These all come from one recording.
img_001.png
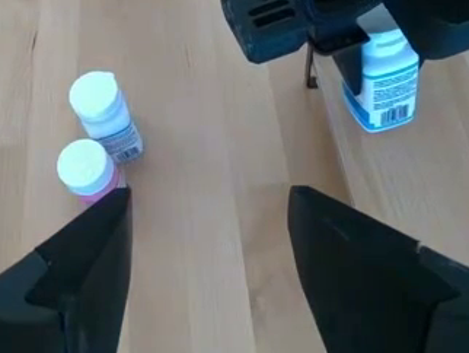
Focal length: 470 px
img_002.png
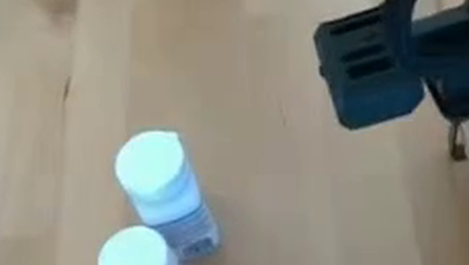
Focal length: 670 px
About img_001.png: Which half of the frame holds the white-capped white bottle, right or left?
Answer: left
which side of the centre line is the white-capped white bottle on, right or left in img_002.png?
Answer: left
